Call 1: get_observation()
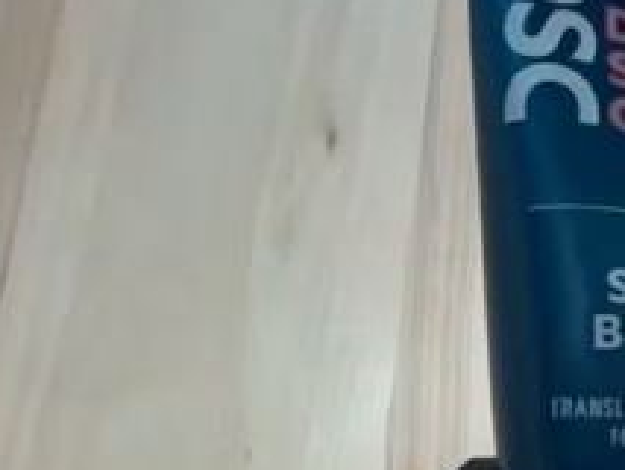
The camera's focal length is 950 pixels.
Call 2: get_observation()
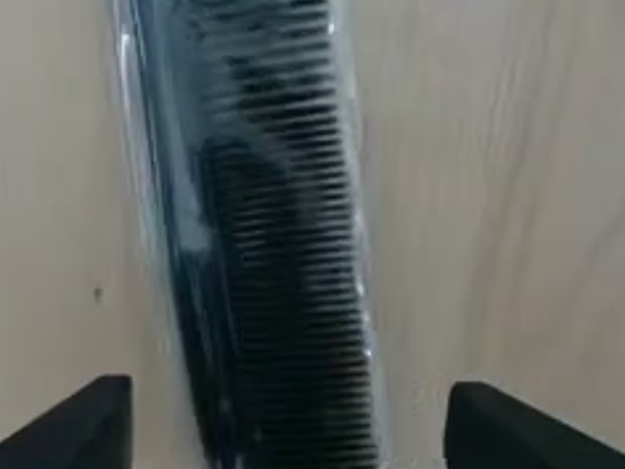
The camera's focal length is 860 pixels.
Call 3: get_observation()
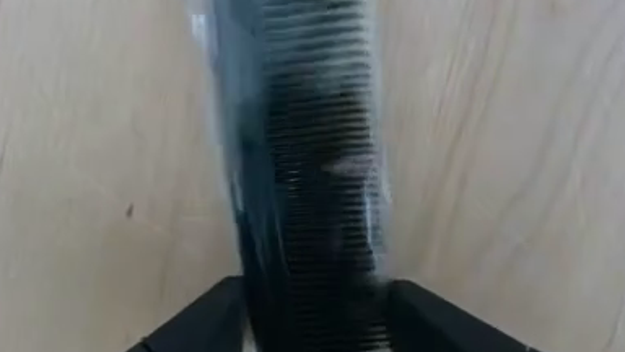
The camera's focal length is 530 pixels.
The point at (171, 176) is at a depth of 91 millimeters.
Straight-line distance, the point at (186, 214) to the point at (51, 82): 33 millimeters.
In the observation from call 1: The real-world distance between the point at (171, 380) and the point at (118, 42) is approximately 65 millimeters.
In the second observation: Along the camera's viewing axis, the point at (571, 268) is 138 millimeters out.
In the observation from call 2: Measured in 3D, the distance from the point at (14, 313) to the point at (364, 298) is 57 millimeters.
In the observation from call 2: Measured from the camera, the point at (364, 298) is 137 millimeters away.
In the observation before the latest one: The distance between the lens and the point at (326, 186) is 135 millimeters.
